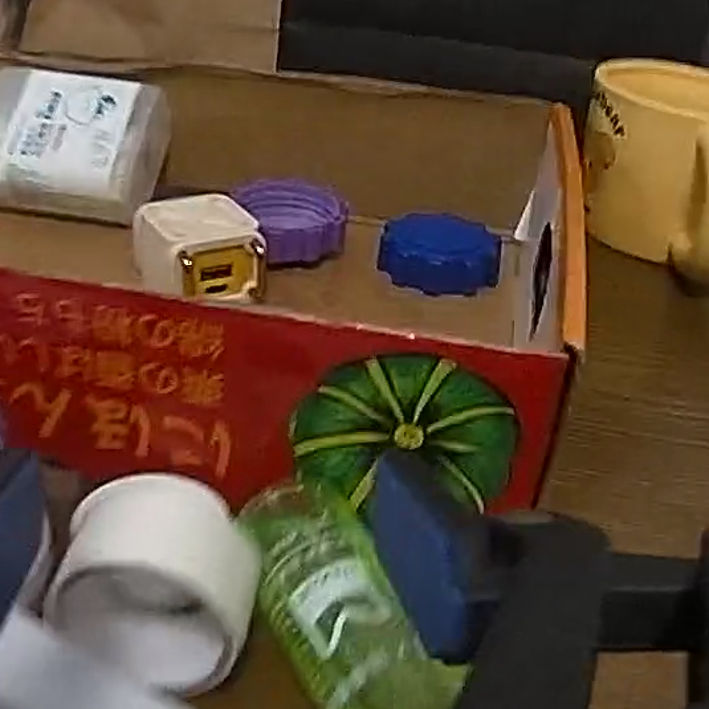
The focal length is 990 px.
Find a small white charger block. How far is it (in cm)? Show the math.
Location: (196, 247)
Opposite edges: (134, 247), (264, 247)
Apparent span = 264 - 134 = 130 px
True span ≈ 5.3 cm
Distance = focal length × true span / apparent span = 990 × 5.3 / 130 = 40.4 cm
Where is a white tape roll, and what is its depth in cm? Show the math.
Location: (159, 577)
Opposite edges: (68, 549), (252, 608)
Apparent span = √((252 - 68)² + (608 - 549)²) = 193 px
True span ≈ 4.3 cm
Distance = focal length × true span / apparent span = 990 × 4.3 / 193 = 22.1 cm
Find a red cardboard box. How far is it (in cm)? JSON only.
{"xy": [109, 379], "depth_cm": 27.0}
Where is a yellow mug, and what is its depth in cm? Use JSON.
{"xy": [675, 170], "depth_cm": 41.7}
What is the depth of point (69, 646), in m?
0.207
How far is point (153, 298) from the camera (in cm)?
25.4
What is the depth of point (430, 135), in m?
0.446
